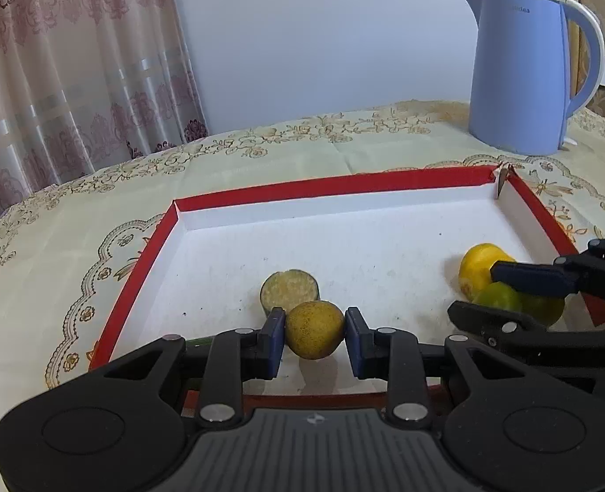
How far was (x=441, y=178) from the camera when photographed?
0.904 ft

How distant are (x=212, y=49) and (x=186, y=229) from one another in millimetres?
1015

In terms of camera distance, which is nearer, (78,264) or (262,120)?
(78,264)

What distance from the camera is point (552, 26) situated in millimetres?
252

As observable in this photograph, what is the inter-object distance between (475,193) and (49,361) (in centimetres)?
40.9

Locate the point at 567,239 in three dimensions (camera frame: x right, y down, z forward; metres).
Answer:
(0.189, -0.003, 0.180)

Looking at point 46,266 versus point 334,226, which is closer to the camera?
point 334,226

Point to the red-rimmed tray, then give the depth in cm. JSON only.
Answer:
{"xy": [326, 186], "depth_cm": 28.7}

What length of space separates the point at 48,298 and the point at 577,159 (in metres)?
0.682

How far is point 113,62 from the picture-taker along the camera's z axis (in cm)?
79.9

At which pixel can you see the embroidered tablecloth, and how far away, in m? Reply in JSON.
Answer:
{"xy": [53, 243], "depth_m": 0.343}

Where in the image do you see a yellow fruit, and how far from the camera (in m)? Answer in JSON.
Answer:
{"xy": [478, 263], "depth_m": 0.196}

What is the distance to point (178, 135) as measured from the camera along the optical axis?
3.685 ft

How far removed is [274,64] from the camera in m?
1.007

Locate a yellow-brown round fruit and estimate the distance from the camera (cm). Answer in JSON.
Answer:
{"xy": [314, 329], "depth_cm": 13.4}

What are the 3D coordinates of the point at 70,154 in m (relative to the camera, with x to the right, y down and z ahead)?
(-0.656, -0.249, 0.734)

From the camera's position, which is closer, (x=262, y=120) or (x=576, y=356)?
(x=576, y=356)

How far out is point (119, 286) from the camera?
0.265 meters

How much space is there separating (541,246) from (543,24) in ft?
0.983

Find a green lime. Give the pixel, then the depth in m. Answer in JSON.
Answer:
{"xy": [496, 298], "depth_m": 0.159}

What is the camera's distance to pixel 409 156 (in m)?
0.381

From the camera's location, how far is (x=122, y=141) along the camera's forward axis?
0.895 meters
